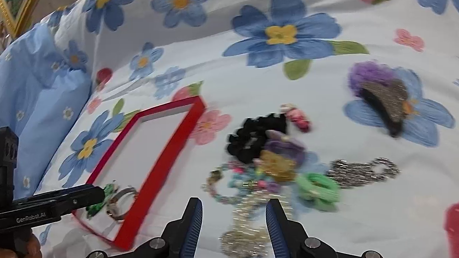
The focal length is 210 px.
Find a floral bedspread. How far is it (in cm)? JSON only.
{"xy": [254, 24], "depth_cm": 47.7}
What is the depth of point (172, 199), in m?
0.268
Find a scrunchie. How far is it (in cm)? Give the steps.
Pixel: (245, 145)
Edges: (233, 155), (277, 116)
Size in pixels = √((277 - 233)² + (155 - 116)²) = 59 px
True size ≈ 7.7 cm
Depth = focal length × true size / size in pixels = 210 × 7.7 / 59 = 27.4 cm
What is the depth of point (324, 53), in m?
0.356
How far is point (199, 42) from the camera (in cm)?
53.1
